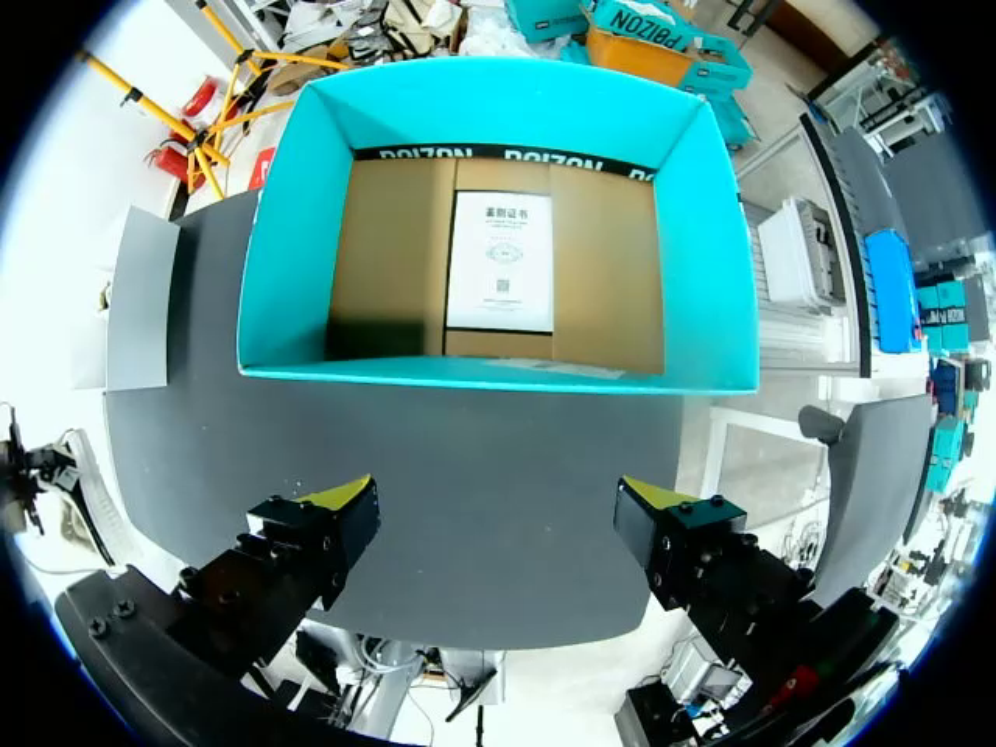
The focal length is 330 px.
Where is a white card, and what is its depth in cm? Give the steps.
Pixel: (501, 259)
Edge pixels: (451, 260), (552, 264)
Apparent size = sqrt((552 - 451)**2 + (264 - 260)**2) = 101 px
Physical size ~ 11.2 cm
Distance from the camera = focal length * physical size / apparent size = 330 * 11.2 / 101 = 36.6 cm
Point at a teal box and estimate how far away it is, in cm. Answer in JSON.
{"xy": [288, 217], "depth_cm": 23.2}
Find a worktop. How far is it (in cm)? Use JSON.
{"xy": [498, 452], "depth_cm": 35.0}
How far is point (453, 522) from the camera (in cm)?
35.0
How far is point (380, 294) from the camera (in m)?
0.34
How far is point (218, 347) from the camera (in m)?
0.34
